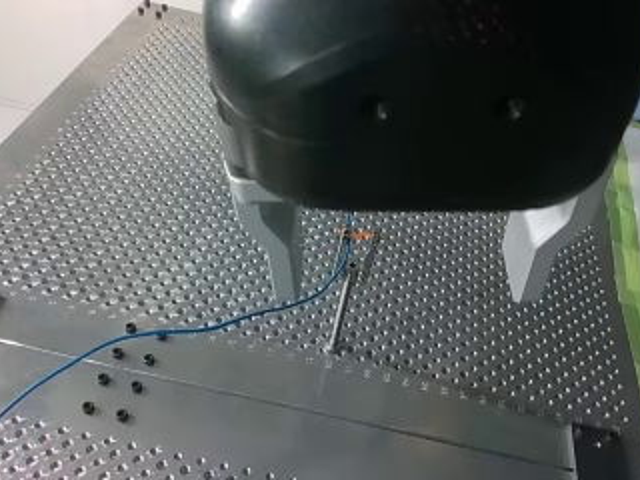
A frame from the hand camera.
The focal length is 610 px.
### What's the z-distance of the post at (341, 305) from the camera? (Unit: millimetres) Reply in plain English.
The post at (341, 305) lies at roughly 584mm from the camera.

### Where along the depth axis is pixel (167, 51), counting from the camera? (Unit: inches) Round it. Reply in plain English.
Measured from the camera, pixel (167, 51) is 39in away.

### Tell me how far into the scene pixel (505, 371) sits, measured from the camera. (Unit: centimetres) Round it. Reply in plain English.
Pixel (505, 371) sits 63cm from the camera.

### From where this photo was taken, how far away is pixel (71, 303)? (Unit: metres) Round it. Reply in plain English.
Seen from the camera, pixel (71, 303) lies at a depth of 0.62m.

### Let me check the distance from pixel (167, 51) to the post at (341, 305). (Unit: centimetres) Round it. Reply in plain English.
The straight-line distance between pixel (167, 51) and the post at (341, 305) is 61cm.

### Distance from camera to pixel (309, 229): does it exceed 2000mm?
nope

